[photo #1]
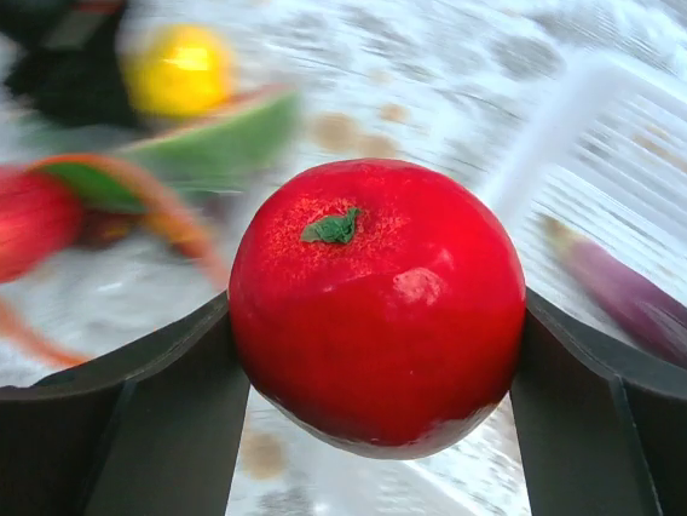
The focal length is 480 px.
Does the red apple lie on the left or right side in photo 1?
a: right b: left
b
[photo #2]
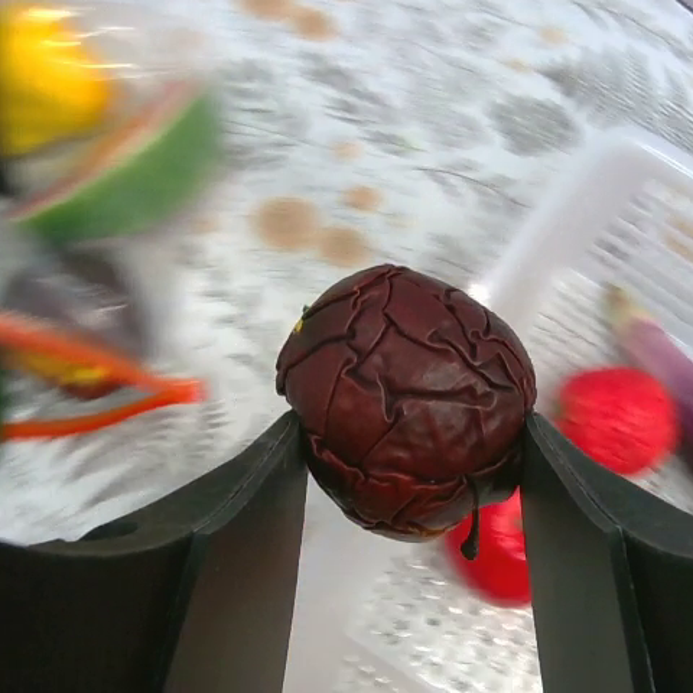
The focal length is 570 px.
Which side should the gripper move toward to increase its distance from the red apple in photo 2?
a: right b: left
b
